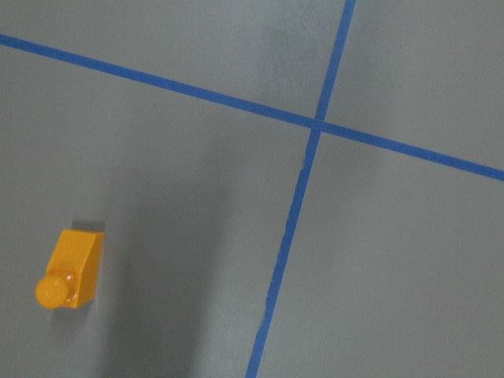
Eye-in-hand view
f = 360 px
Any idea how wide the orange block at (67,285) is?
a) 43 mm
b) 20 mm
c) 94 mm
a
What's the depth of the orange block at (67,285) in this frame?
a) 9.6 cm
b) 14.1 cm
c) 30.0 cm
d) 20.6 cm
c
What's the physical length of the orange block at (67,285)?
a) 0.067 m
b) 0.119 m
a
